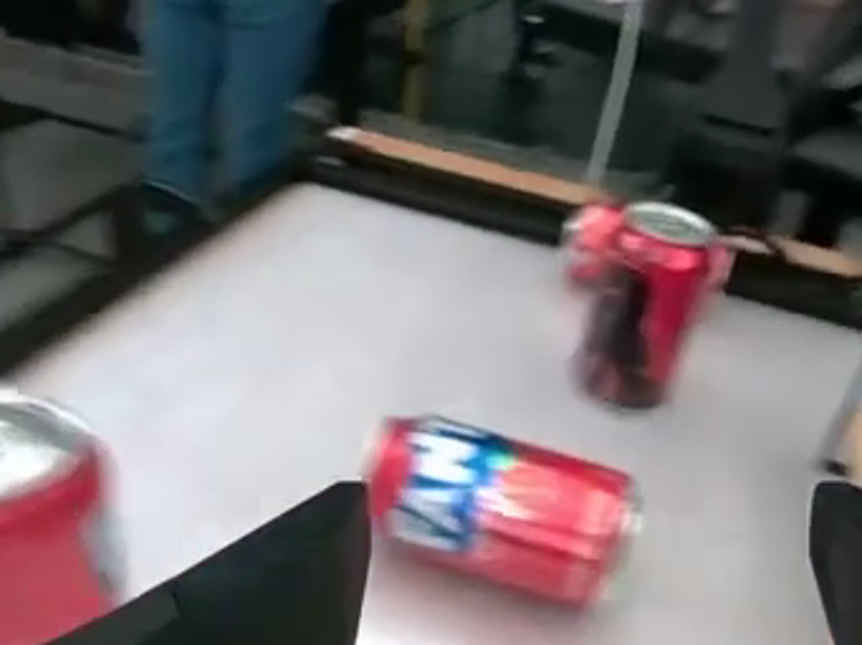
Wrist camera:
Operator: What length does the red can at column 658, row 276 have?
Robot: approximately 12.7 cm
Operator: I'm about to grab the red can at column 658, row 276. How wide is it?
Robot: approximately 6.0 cm
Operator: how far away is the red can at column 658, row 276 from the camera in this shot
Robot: approximately 47.1 cm
